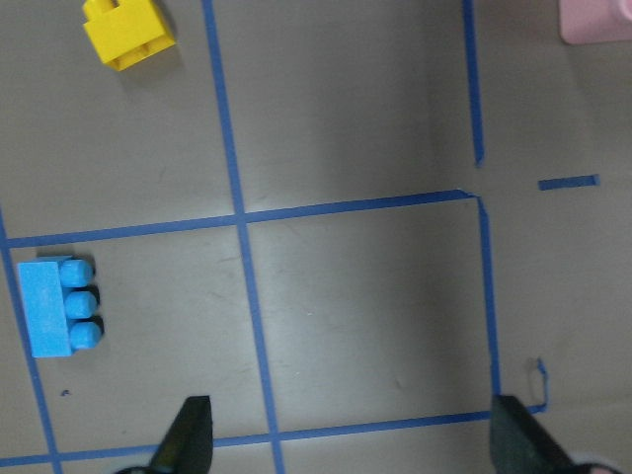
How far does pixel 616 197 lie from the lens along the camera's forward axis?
0.461m

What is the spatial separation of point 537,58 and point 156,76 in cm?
35.5

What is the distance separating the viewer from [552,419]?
521 mm

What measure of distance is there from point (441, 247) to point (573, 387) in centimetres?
22.6

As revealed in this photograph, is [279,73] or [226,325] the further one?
[226,325]

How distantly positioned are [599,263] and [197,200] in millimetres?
415

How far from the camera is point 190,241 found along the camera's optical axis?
0.465 metres

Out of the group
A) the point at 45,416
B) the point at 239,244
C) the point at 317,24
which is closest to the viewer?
the point at 317,24

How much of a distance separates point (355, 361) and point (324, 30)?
333mm

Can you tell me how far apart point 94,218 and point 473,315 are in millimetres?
400

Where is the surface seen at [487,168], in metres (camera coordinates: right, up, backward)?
(0.160, 0.066, -0.453)

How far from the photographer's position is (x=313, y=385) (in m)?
0.501

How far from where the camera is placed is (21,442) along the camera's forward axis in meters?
0.515

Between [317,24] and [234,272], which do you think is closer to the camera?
[317,24]

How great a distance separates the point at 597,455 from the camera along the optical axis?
0.532 m

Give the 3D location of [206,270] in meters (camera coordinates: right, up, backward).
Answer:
(-0.120, -0.035, -0.472)

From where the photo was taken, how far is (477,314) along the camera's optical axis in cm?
48.6

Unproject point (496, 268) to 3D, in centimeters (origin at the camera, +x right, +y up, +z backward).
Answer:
(17.7, -3.3, -47.7)

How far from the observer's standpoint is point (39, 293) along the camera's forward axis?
1.442 feet

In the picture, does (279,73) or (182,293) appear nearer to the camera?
(279,73)

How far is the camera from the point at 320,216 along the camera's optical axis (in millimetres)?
461

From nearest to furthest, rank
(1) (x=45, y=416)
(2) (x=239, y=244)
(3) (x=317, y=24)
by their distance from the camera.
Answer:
(3) (x=317, y=24), (2) (x=239, y=244), (1) (x=45, y=416)

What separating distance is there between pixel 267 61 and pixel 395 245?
0.707 feet
